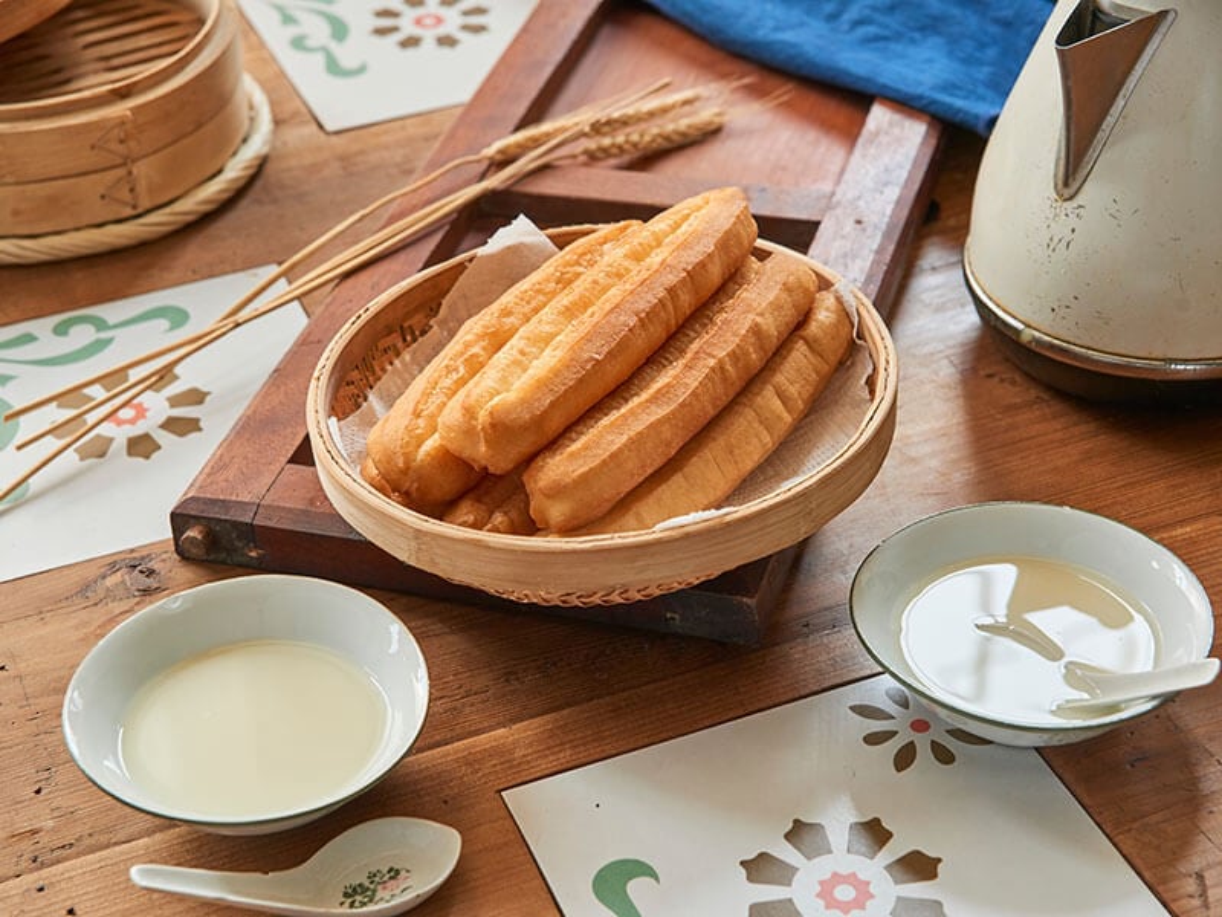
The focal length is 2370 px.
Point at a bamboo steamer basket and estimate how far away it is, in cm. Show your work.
Position in the image: (591, 552)
Opposite edges: (312, 447), (848, 502)
Size in the image = √((848 - 312)² + (502 - 447)²) = 539 px
Actual size ≈ 20.6 cm
Depth = focal length · actual size / size in the image = 2370 · 20.6 / 539 = 90.6 cm
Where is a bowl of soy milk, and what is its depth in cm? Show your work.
Position in the image: (248, 703)
Opposite edges: (64, 731), (428, 676)
Size in the image = √((428 - 64)² + (731 - 676)²) = 368 px
Actual size ≈ 14.1 cm
Depth = focal length · actual size / size in the image = 2370 · 14.1 / 368 = 90.8 cm
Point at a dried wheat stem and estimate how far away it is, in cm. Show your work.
Position in the image: (312, 281)
Opposite edges: (14, 447), (578, 130)
Size in the image = √((578 - 14)² + (447 - 130)²) = 647 px
Actual size ≈ 32.4 cm
Depth = focal length · actual size / size in the image = 2370 · 32.4 / 647 = 118.7 cm
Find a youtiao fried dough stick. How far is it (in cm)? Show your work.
Position in the image: (598, 332)
Opposite edges: (457, 454), (744, 200)
Size in the image = √((744 - 457)² + (454 - 200)²) = 383 px
Actual size ≈ 15.5 cm
Depth = focal length · actual size / size in the image = 2370 · 15.5 / 383 = 95.9 cm
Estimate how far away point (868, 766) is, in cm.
92.4
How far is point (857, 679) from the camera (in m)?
0.965
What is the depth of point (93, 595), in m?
1.026
